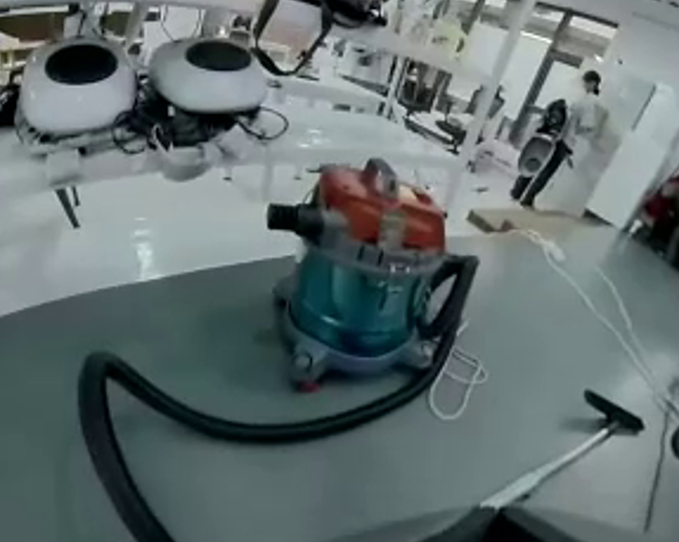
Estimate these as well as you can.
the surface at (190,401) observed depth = 0.77 m
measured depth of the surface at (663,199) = 2.75 m
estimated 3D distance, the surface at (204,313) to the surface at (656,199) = 4.19 m
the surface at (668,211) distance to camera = 2.69 m
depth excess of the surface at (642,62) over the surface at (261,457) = 2.29 m
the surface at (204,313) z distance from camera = 1.01 m
